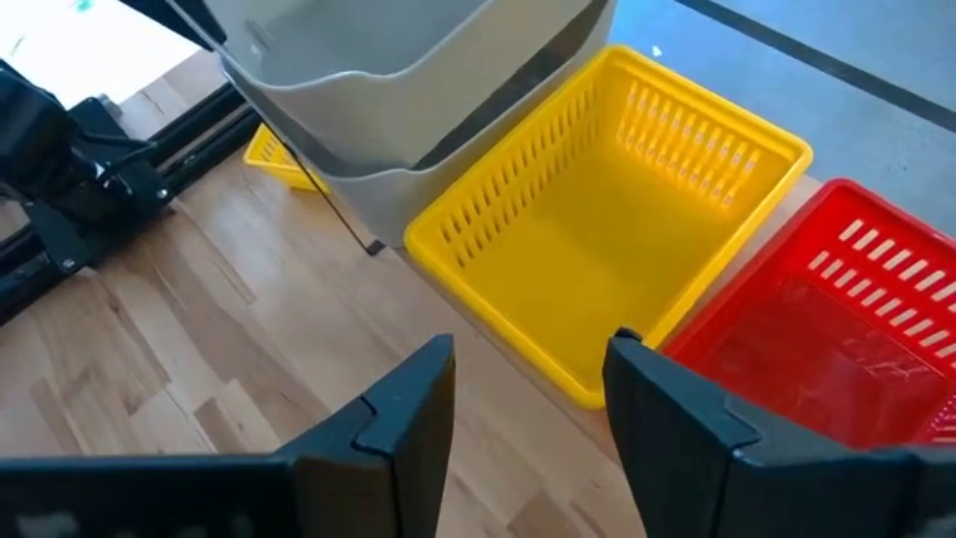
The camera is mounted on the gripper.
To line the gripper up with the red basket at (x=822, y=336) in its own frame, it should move 16 centimeters right and 6 centimeters down.
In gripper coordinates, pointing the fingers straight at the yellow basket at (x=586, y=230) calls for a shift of 5 centimeters right and 2 centimeters down.
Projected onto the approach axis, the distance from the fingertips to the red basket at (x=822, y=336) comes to 12 centimeters.
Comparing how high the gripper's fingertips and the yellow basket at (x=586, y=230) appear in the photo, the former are lower.
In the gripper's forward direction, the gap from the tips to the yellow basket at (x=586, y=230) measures 18 centimeters.
